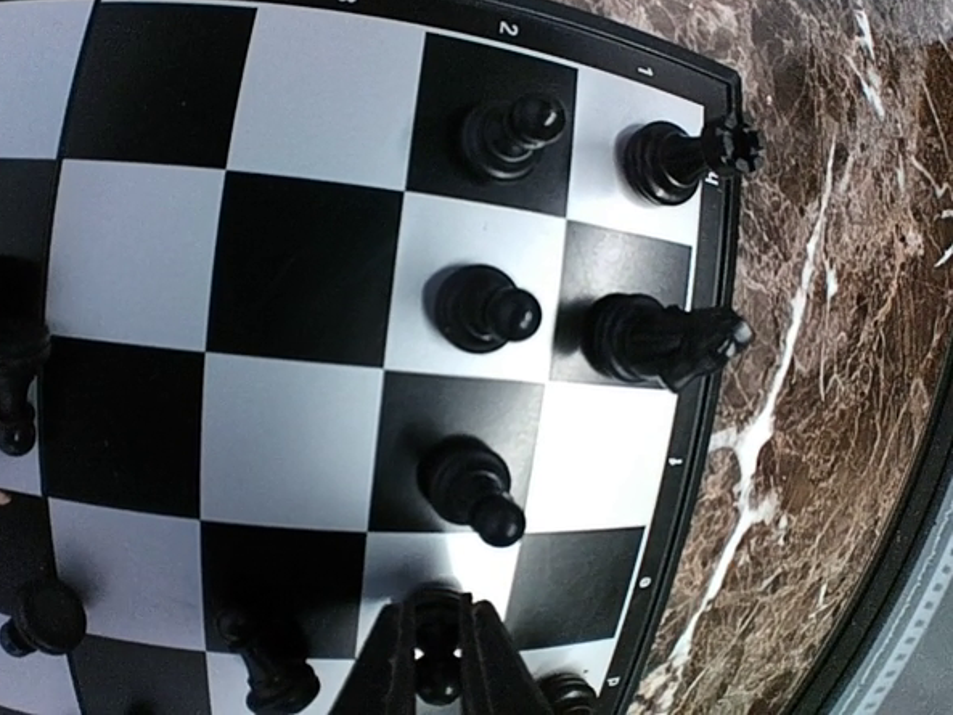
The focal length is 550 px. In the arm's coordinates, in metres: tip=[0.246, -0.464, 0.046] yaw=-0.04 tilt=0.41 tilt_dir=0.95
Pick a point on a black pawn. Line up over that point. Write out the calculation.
Black pawn: at (465, 481)
Where the gripper would land: (438, 624)
Offset right in the image ≈ 0.005 m
Offset up in the image ≈ 0.028 m
Image right, in the arm's axes = (cos(yaw), sin(yaw)) = (cos(-0.04), sin(-0.04)) = (0.999, -0.040)
Image up, in the arm's axes = (-sin(yaw), cos(yaw)) = (0.040, 0.999)
Move = offset right * image right + offset up * image up = 0.005 * (0.999, -0.040) + 0.028 * (0.040, 0.999) = (0.006, 0.028) m
Target = tip + move = (0.246, -0.464) + (0.006, 0.028) = (0.252, -0.436) m
Length of the move = sqrt(0.006^2 + 0.028^2) = 0.029 m
Lined up before moving (within 0.02 m)? 0.029 >= 0.02, so no
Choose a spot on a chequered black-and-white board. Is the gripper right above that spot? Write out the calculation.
Chequered black-and-white board: at (237, 196)
Where the gripper would land: (438, 624)
Offset right in the image ≈ -0.032 m
Offset up in the image ≈ 0.078 m
Image right, in the arm's axes = (cos(yaw), sin(yaw)) = (cos(-0.04), sin(-0.04)) = (0.999, -0.040)
Image up, in the arm's axes = (-sin(yaw), cos(yaw)) = (0.040, 0.999)
Move = offset right * image right + offset up * image up = -0.032 * (0.999, -0.040) + 0.078 * (0.040, 0.999) = (-0.029, 0.079) m
Target = tip + move = (0.246, -0.464) + (-0.029, 0.079) = (0.217, -0.385) m
Length of the move = sqrt((-0.029)^2 + 0.079^2) = 0.084 m
Lined up (within 0.02 m)? 0.084 >= 0.02, so no
